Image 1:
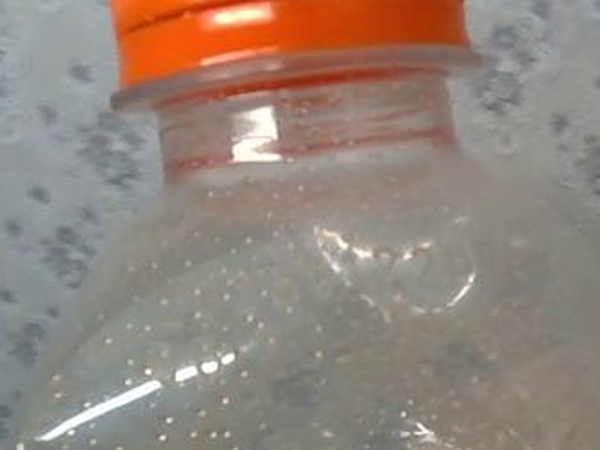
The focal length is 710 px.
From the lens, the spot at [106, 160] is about 17.8 inches away.
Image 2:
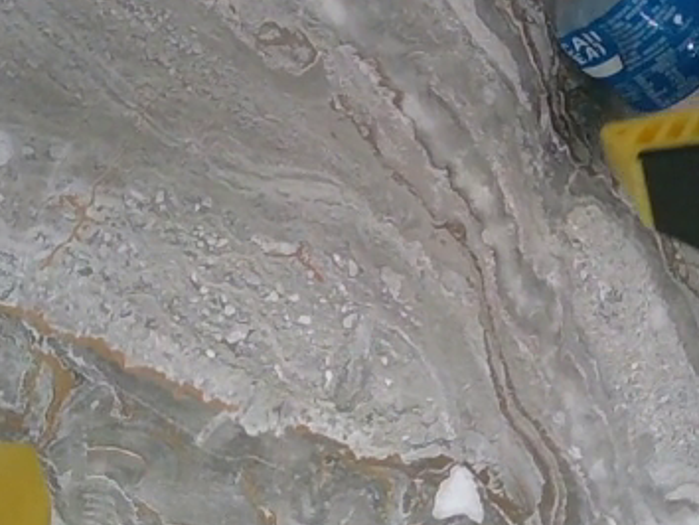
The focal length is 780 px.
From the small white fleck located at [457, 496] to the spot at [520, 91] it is 6.0 inches.
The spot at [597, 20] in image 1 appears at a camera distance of 14.5 inches.
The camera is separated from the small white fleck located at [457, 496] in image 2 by 10.4 inches.
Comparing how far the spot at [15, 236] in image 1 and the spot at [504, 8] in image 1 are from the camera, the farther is the spot at [15, 236] in image 1.
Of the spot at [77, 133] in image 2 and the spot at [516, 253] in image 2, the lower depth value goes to the spot at [77, 133] in image 2.
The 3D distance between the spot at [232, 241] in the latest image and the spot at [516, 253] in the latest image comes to 4.4 inches.
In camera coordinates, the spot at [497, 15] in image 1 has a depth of 14.9 inches.
